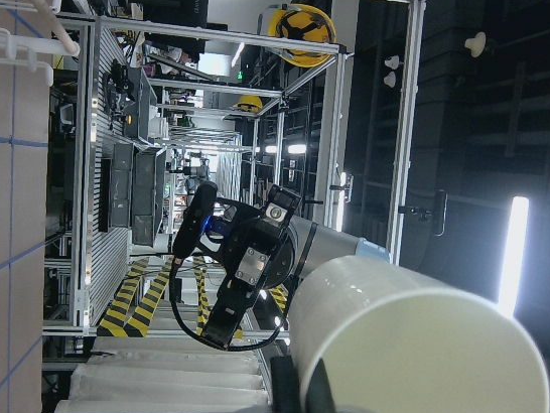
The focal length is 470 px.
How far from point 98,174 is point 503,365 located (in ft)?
5.955

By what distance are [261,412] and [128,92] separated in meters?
2.183

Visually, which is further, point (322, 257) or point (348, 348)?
point (322, 257)

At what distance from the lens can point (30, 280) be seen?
1.072 meters

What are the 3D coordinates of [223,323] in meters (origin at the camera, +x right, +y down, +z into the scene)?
(-0.045, 0.101, 0.400)

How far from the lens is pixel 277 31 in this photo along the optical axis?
1864 millimetres

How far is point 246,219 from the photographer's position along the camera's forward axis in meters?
0.456

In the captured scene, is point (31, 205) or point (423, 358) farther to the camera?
point (31, 205)

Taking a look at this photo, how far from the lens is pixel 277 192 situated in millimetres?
399

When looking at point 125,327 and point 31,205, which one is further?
point 125,327

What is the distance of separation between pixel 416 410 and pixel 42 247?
1.147 meters

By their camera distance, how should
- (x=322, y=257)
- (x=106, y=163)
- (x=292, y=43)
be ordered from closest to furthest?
(x=322, y=257) < (x=292, y=43) < (x=106, y=163)

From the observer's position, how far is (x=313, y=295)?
0.182 metres

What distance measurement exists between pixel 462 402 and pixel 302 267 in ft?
1.246

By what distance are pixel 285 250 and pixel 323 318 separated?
297mm

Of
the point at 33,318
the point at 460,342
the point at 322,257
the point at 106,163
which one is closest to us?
the point at 460,342

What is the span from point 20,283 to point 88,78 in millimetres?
934

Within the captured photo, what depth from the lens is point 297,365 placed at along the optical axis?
14.8cm

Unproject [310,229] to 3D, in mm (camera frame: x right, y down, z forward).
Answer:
(43, 28, 570)

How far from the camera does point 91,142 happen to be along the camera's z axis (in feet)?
5.577

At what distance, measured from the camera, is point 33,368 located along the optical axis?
1.125 metres

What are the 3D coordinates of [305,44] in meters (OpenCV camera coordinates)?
(0.112, -0.593, 1.732)

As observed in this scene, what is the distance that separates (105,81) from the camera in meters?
1.832
